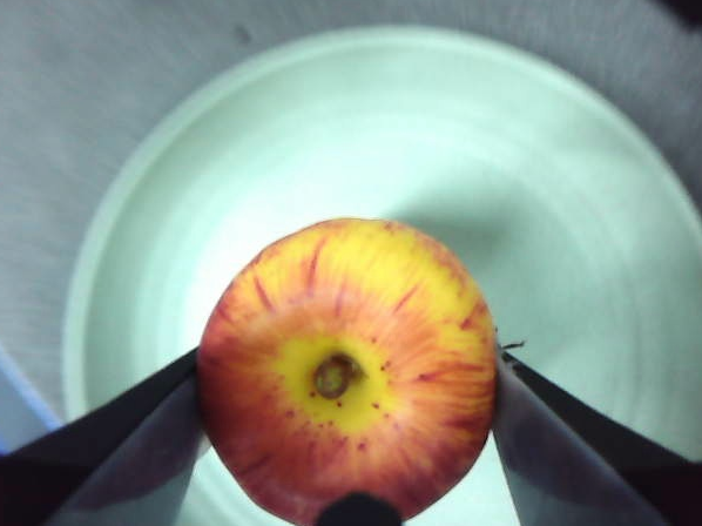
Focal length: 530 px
Is the apple at pixel column 348, row 371 in front of the point at column 106, row 334, as seen from the camera? Yes
How much distance lies between the apple at pixel column 348, row 371 and the point at column 422, row 154, point to point? Measure in centimetres. Number only. 9.8
Find the distance between the point at column 274, row 66 and the camera. Measure in centimetres. Number only. 17.6
Looking from the camera, how much further away is the point at column 632, row 359 than the point at column 128, row 469? Measure in centimetres. Number only. 8.1
What's the camera depth reading for the point at column 422, row 154? Measure in centimetres. Number only. 18.2
Depth of the point at column 572, row 389 from the viewer? Measure in centimetres. Number only. 17.0
